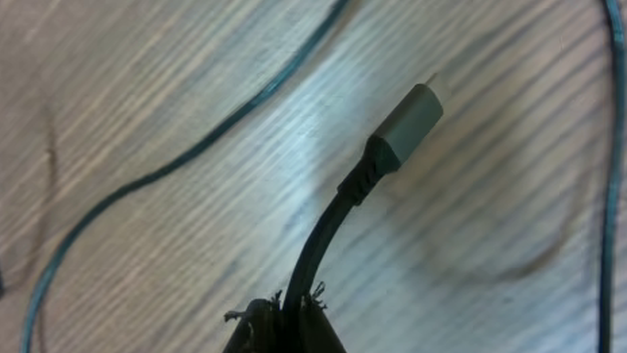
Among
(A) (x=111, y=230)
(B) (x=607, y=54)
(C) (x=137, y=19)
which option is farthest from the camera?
(A) (x=111, y=230)

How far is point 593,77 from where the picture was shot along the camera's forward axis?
0.20 meters

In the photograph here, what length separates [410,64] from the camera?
0.680ft

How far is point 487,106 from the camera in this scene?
0.20 meters

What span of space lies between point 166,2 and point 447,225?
0.592 ft

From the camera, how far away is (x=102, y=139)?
9.31 inches

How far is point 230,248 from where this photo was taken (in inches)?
9.22

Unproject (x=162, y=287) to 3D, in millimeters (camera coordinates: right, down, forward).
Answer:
(-85, 62, 244)

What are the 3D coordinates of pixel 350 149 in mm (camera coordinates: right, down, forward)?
(18, -13, 217)

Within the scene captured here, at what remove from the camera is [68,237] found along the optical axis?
24.9 cm

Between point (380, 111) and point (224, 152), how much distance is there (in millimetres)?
82

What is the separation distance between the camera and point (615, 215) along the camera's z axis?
20.4 cm

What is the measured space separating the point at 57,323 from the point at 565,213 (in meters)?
0.28

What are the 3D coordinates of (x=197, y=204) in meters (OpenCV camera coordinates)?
(-0.062, 0.015, 0.233)

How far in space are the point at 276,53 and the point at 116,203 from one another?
0.12 metres

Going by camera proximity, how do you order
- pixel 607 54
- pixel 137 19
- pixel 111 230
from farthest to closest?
1. pixel 111 230
2. pixel 137 19
3. pixel 607 54

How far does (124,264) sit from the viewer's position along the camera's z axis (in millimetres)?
246

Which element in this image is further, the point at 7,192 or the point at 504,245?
the point at 7,192

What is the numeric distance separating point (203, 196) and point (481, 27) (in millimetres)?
160

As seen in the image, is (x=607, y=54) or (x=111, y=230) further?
(x=111, y=230)

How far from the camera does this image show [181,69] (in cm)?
22.4

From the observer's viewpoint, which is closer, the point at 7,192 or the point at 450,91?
the point at 450,91

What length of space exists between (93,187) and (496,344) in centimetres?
22.8
